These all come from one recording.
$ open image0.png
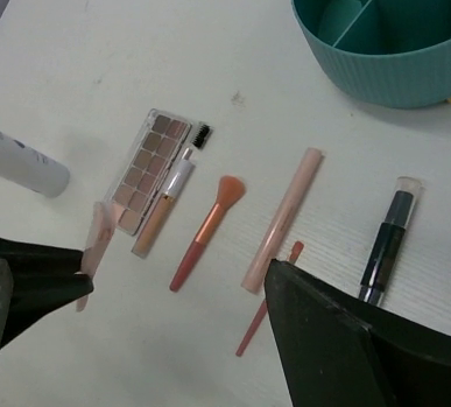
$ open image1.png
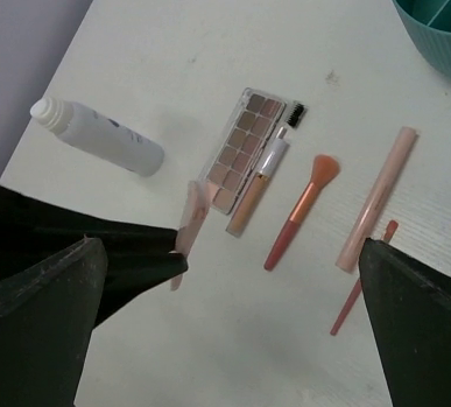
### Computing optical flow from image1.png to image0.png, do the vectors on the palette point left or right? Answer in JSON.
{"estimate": "left"}

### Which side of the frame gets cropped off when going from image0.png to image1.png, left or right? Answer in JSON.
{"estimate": "right"}

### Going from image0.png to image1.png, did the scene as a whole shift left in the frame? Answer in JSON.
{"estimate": "no"}

